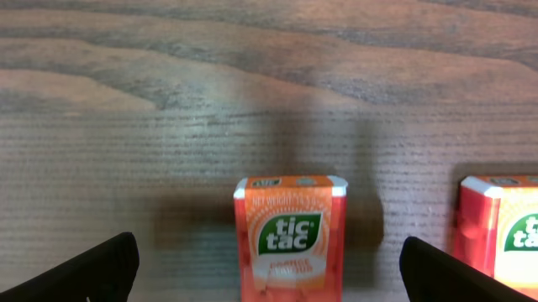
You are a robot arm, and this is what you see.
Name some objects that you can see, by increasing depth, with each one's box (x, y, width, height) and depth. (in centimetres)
1. orange tic tac box: [454, 175, 84, 124]; 9.2 cm
2. orange tic tac box: [234, 176, 113, 126]; 9.2 cm

